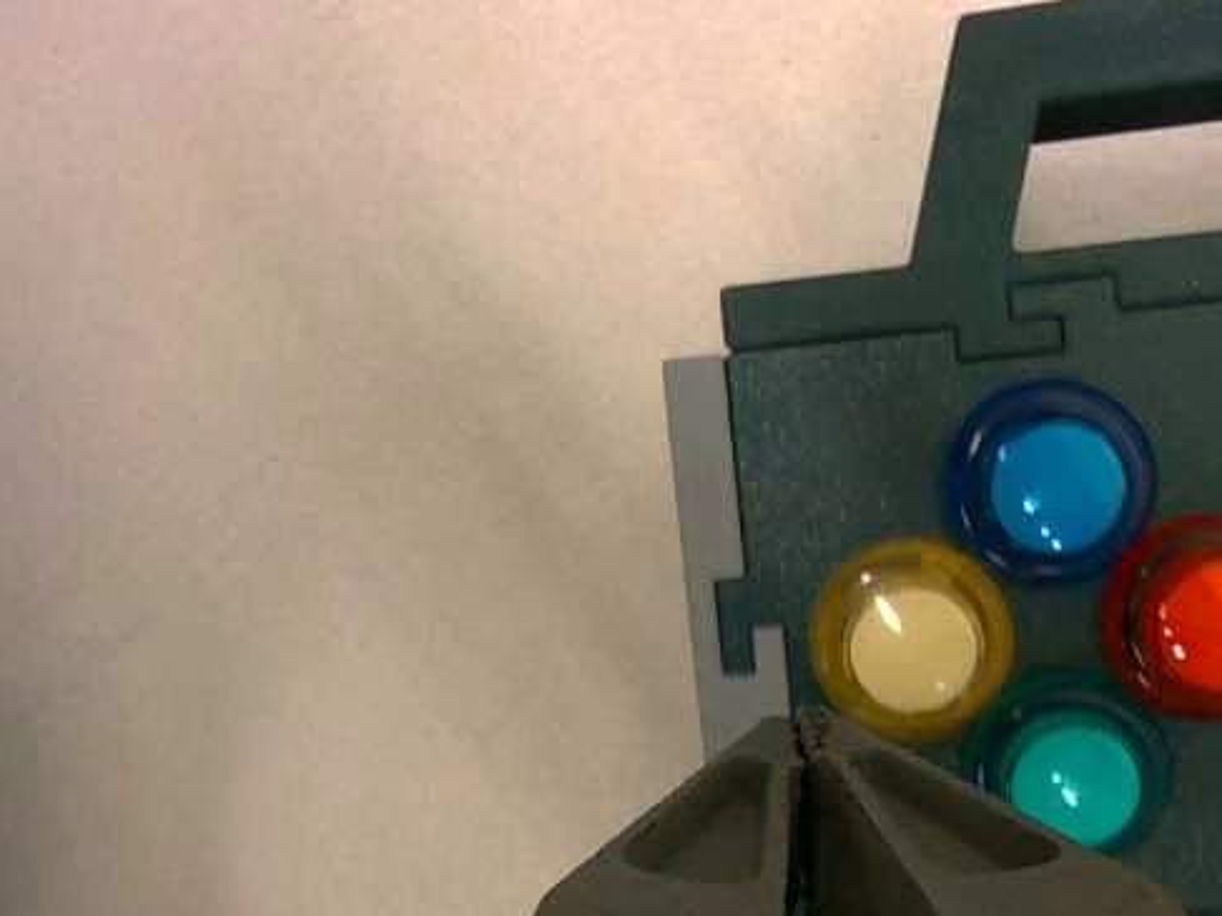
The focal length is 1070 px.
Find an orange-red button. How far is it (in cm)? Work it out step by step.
Location: (1208, 601)
Edge pixels: (1209, 518), (1209, 716)
Span in the image = 716 - 518 = 198 px
True span ~ 3.1 cm
Distance = focal length * true span / span in the image = 1070 * 3.1 / 198 = 16.8 cm
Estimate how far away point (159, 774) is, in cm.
29.4
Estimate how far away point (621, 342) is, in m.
0.262
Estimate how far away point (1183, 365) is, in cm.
16.5
